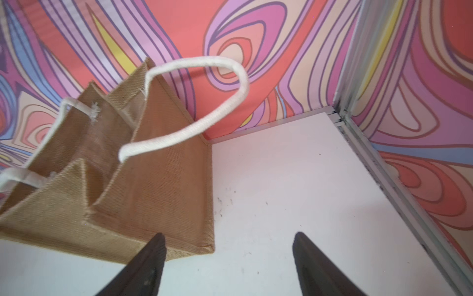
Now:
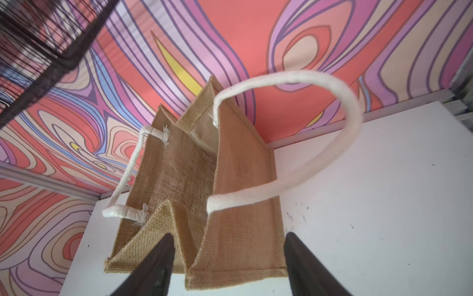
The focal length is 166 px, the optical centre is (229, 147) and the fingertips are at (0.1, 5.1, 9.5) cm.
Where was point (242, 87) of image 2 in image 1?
[171, 65]
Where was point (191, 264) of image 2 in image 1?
[93, 202]
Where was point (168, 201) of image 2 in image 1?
[81, 160]
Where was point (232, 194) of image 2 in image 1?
[145, 141]
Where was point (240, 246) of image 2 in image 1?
[160, 211]
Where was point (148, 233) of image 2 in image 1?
[51, 194]
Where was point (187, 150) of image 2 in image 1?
[120, 134]
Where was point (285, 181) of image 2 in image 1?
[192, 127]
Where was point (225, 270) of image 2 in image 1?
[138, 227]
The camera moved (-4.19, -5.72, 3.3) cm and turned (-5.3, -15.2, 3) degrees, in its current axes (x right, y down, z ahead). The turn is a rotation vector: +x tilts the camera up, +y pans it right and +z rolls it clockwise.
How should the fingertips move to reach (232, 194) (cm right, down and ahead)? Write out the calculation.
Same point in image 1: (145, 141)
Lens distortion: small
With the camera's turn undone = (145, 141) rotated by (5.3, 15.2, -3) degrees = (194, 130)
Parallax in y = 130 - 194 = -64 px
Pixels from centre = 130 - 147 = -17 px
Depth = (focal length * move down - pixels from centre * move ahead) / parallax = (166 * (-5.72) - (-17) * 3.3) / (-64) = (-949.52 - (-56.1)) / (-64) = -893.42 / (-64) = 14.0 cm
Right of the camera: about 0.2 cm
Down from the camera: about 3.7 cm
Offset = (right, down, depth) - fingertips = (0.2, 3.7, 14.0) - (0.1, 5.1, 9.5) = (0.1, -1.4, 4.5) cm
Between the fingers? no
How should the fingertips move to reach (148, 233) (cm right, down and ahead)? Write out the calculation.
Same point in image 1: (51, 194)
Lens distortion: small
With the camera's turn undone = (51, 194) rotated by (5.3, 15.2, -3) degrees = (130, 177)
Parallax in y = 177 - 233 = -56 px
Pixels from centre = 177 - 147 = 30 px
Depth = (focal length * move down - pixels from centre * move ahead) / parallax = (166 * (-5.72) - 30 * 3.3) / (-56) = (-949.52 - 99) / (-56) = -1048.52 / (-56) = 18.7 cm
Right of the camera: about -9.2 cm
Down from the camera: about 9.1 cm
Offset = (right, down, depth) - fingertips = (-9.2, 9.1, 18.7) - (0.1, 5.1, 9.5) = (-9.3, 4.0, 9.2) cm
Between the fingers? no
